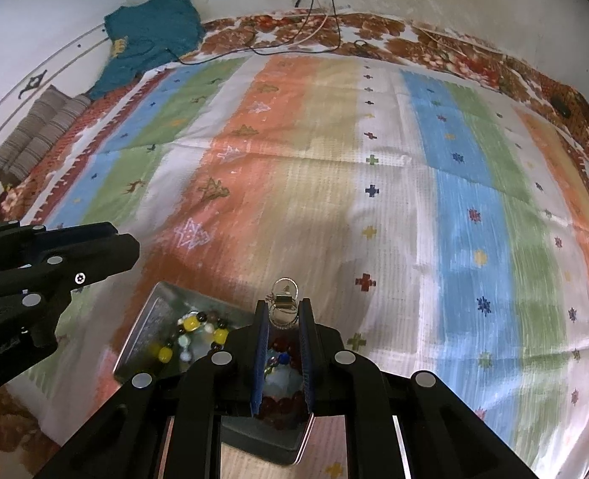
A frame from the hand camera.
### Please report the distance between the lens and the spot at pixel (452, 187). Roughly is fine. Write numbers in words.
Twenty-nine centimetres

### Judge whether the spot at pixel (147, 248) lies more than 50 centimetres away from the camera. Reply YES or NO.
NO

### Which is nearer in depth, the spot at pixel (424, 291) or the spot at pixel (237, 455)?
The spot at pixel (237, 455)

### What is the true 3D distance from the spot at pixel (99, 332) to the spot at pixel (237, 455)? Roughly is fine. Write numbers in words.
Nineteen centimetres

### Tell me the distance between the camera and the spot at pixel (99, 332). Roughly is fine. Write numbers in words.
Twenty-one centimetres

### So how far away from us is the spot at pixel (177, 140) in this picture? Roughly is fine. Write numbers in words.
Thirty-seven centimetres

### Measure the spot at pixel (177, 140) to the spot at pixel (452, 187), straight line. Roughly is fine. Write numbers in words.
Forty-one centimetres

### From this vantage point, how far off is the spot at pixel (355, 70)? Roughly is fine. Write numbers in words.
Forty-eight centimetres

